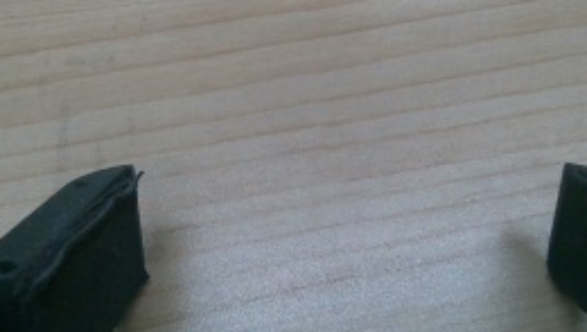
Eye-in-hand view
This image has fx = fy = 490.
The spot at [493, 48] sits 0.129 m from the camera.
Along the camera's viewing axis, the spot at [168, 100] is 0.122 m out.
Relative to the spot at [48, 281], the spot at [477, 242] is further back by 0.045 m.
